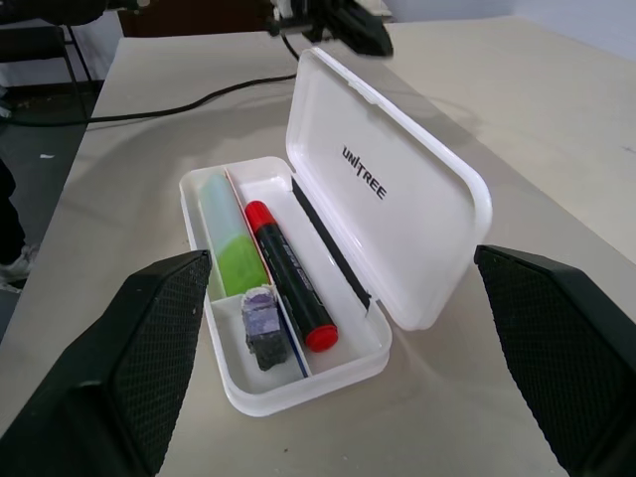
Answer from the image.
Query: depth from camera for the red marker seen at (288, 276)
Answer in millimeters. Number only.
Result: 203
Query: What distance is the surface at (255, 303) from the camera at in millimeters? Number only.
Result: 187
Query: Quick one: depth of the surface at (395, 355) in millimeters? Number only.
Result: 187
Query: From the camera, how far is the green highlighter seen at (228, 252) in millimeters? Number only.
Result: 215
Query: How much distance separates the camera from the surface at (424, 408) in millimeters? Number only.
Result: 166
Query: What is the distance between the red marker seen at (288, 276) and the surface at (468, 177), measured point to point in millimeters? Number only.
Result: 106
